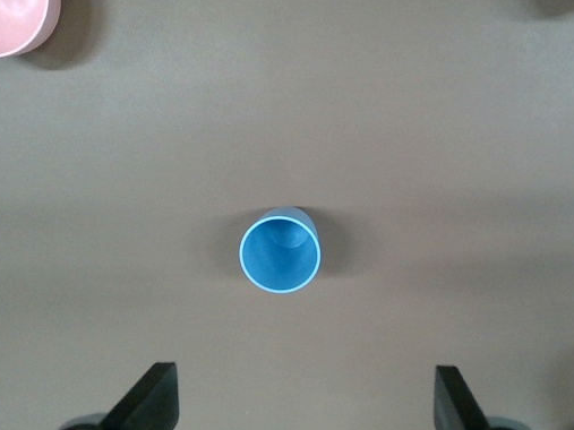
1. In which lateral direction, left or right, does the brighter blue cup at (x=280, y=248) sit relative to the gripper?
Options: right | left
left
2. In the direction the gripper is pointing, how far off is the brighter blue cup at (x=280, y=248)?
Options: 355 mm | 639 mm
355 mm
